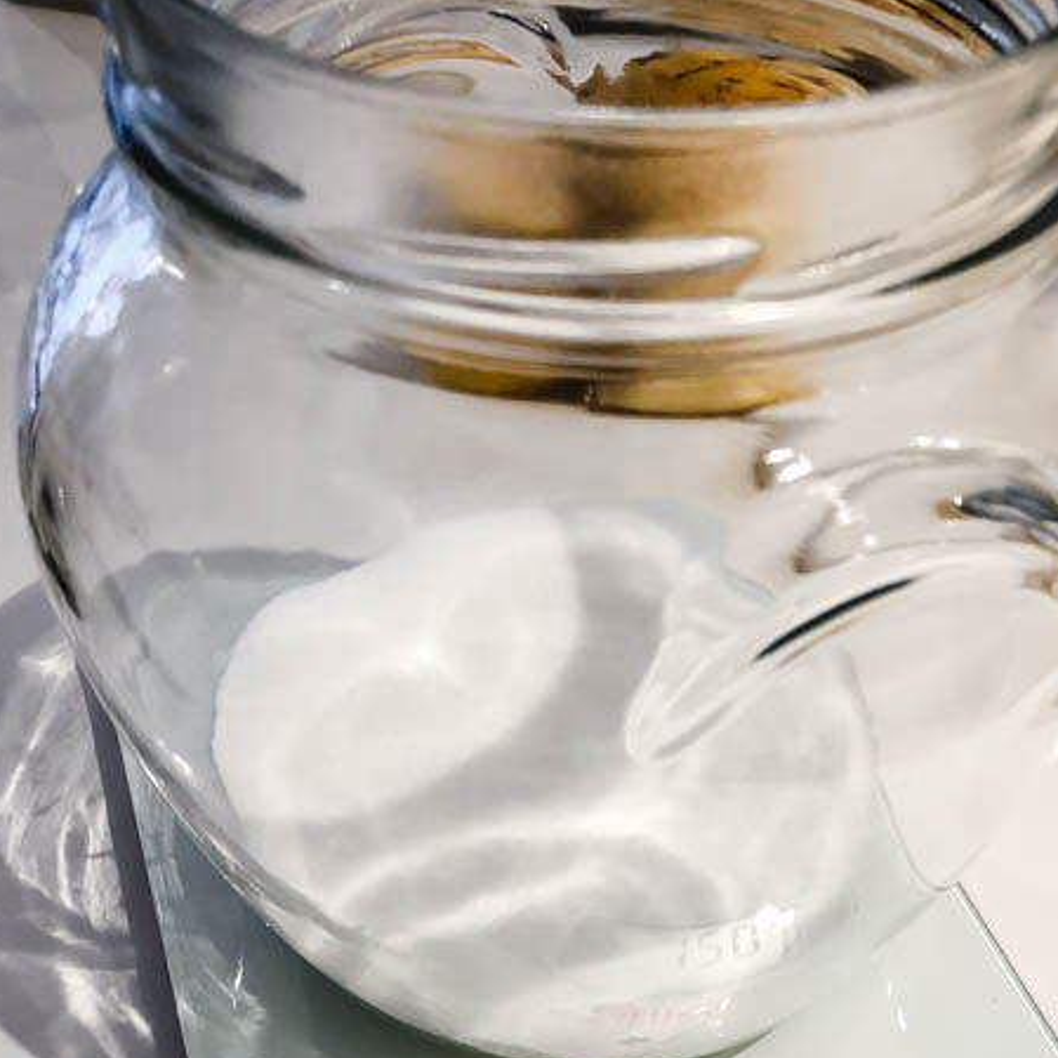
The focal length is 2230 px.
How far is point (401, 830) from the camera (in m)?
0.349
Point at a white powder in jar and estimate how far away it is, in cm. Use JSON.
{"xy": [531, 790], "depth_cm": 35.6}
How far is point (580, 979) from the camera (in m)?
0.349
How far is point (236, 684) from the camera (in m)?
0.365
